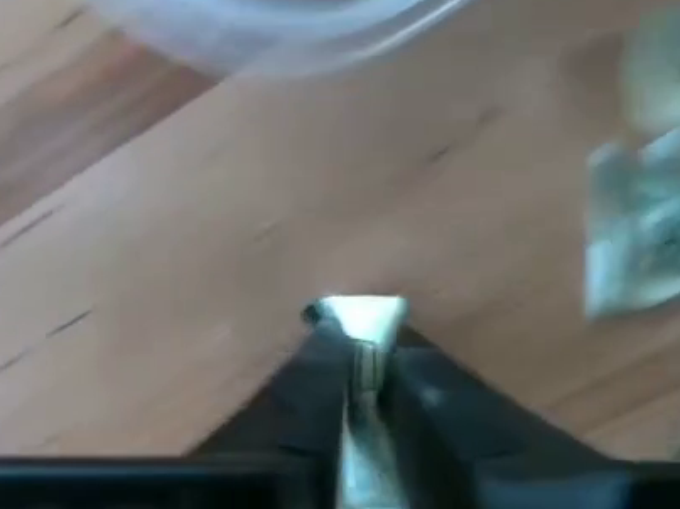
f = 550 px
For this image, is the spot at pixel (441, 383) less than 0.2 m away from the camera?
yes

Looking at this photo, what's the depth of the spot at pixel (194, 209)? Roughly is fine.
Its depth is about 0.10 m.

How far from the camera would you say the spot at pixel (562, 139) is? Roughly is fine.
Its depth is about 0.10 m.

Is the spot at pixel (85, 417) less than 0.24 m out from the lens?
yes

How far does the camera sit from the spot at pixel (216, 140)? Roughly is fine.
I'd say 0.10 m.

does the spot at pixel (235, 285) exceed 0.2 m in distance from the camera
no

Looking at this photo, what's the depth of the spot at pixel (466, 299)? Roughly is fine.
0.11 m from the camera.

